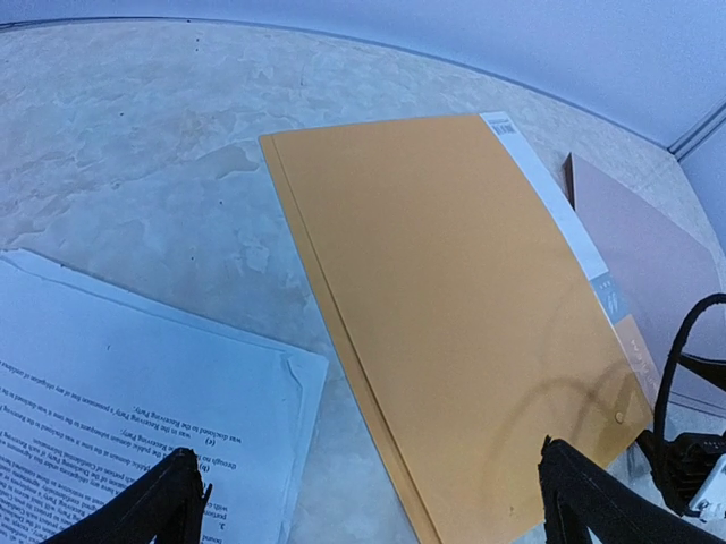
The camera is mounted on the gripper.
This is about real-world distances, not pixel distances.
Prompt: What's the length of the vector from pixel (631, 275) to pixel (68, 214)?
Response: ~0.472 m

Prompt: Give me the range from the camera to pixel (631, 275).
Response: ~0.338 m

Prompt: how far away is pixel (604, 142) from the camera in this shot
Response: ~0.476 m

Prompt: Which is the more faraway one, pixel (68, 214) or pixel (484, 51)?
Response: Pixel (484, 51)

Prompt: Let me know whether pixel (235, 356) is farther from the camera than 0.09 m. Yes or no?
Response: Yes

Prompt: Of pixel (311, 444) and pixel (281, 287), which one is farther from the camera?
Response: Pixel (281, 287)

